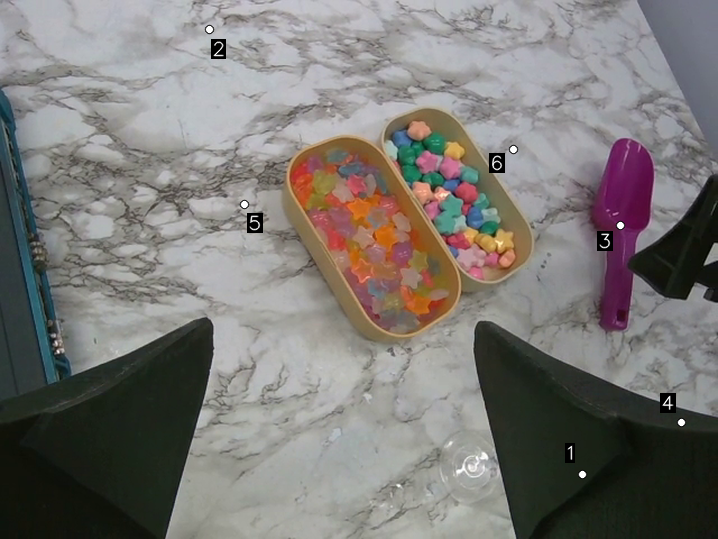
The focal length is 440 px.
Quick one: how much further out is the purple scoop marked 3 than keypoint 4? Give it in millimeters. 430
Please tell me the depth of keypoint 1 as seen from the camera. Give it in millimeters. 77
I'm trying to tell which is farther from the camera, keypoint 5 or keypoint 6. keypoint 6
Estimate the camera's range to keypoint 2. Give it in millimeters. 445
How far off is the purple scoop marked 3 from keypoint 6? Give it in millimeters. 149
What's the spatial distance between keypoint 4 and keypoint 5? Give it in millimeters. 379
